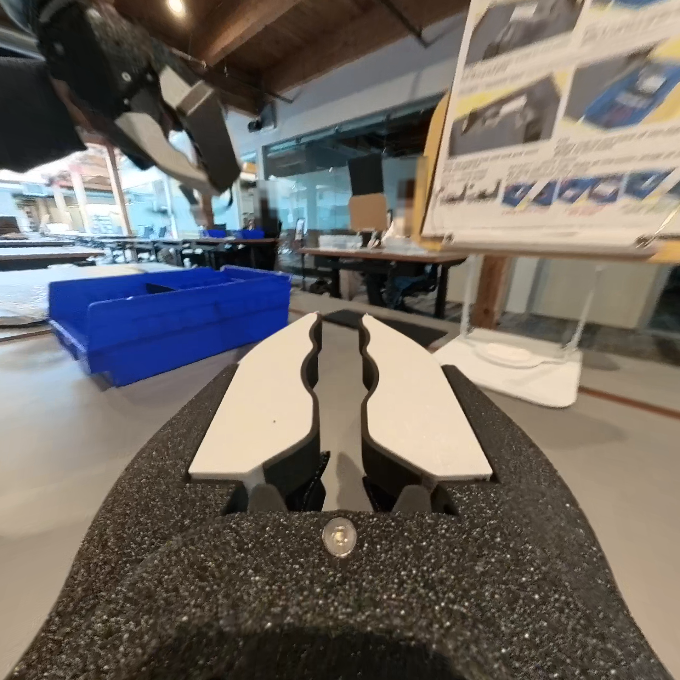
Between the blue bin at (x=165, y=320) and the black mat at (x=423, y=331), the nearer to the camera turns out to be the blue bin.
The distance between the lens and the instruction board at (x=551, y=129) is 33.8cm.
In camera coordinates, pixel (x=24, y=395) has a depth of 31.7cm.
Along the camera's viewing axis, pixel (x=72, y=259) is 227.2cm out.
